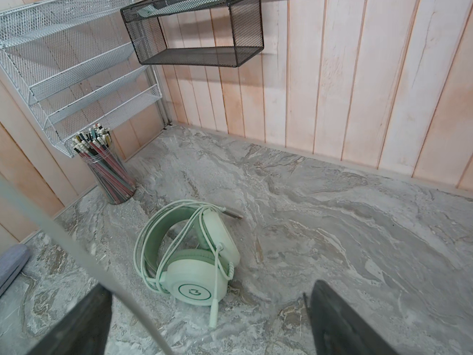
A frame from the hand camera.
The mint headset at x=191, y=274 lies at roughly 13.8 inches from the camera.
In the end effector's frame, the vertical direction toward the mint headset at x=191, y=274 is down.
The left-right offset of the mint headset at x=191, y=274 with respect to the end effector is 0.9 inches to the left.
